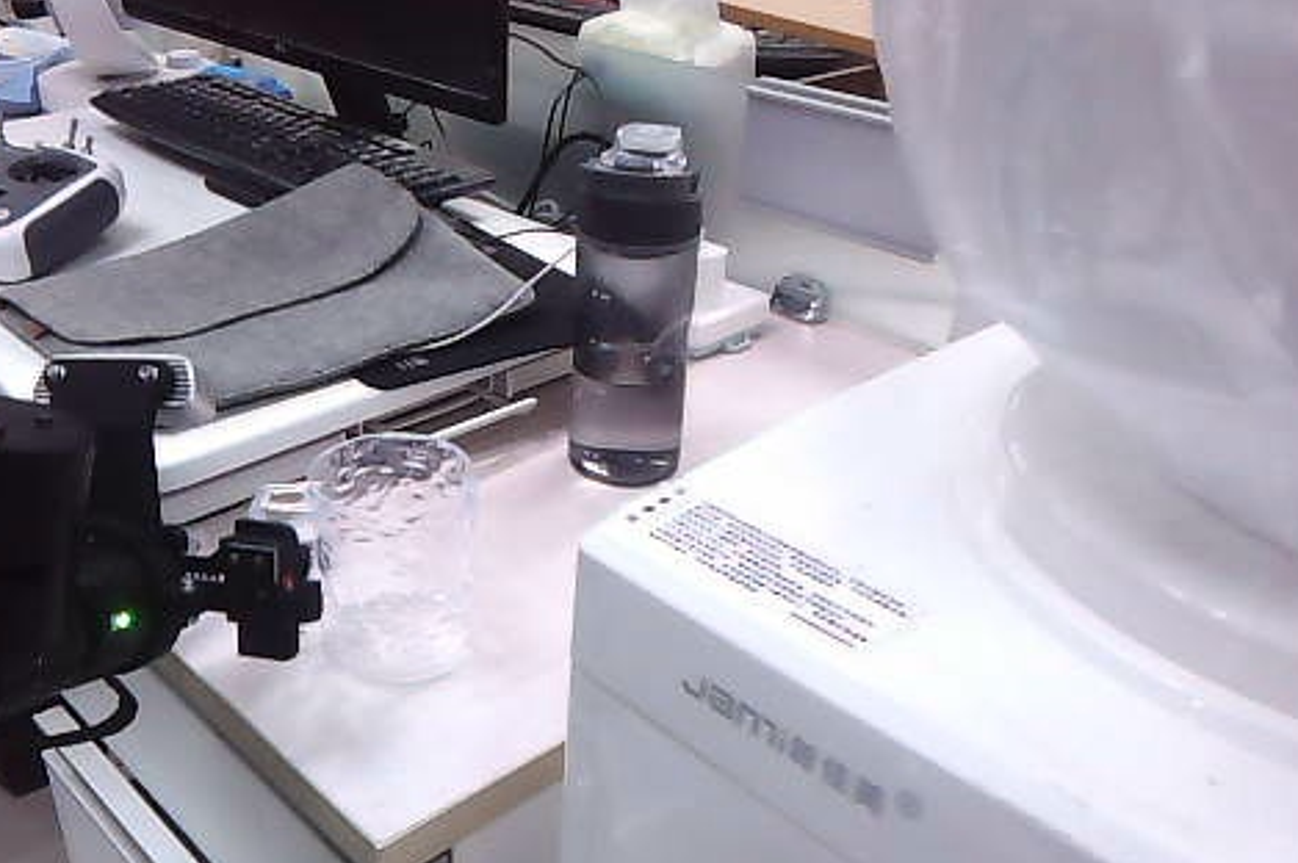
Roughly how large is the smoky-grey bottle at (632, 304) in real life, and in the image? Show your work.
Actual size ≈ 20.6 cm
Edge pixels: (618, 482), (647, 126)
Size in pixels = √((647 − 618)² + (482 − 126)²) = 357 px
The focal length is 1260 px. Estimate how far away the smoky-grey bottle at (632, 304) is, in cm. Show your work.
Distance = focal length × actual size / size in pixels = 1260 × 20.6 / 357 = 72.7 cm
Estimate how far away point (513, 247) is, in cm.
95.6
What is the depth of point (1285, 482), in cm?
25.0
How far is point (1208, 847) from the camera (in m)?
0.242
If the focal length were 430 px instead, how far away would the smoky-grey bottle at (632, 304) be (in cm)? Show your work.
Distance = focal length × actual size / size in pixels = 430 × 20.6 / 357 = 24.8 cm
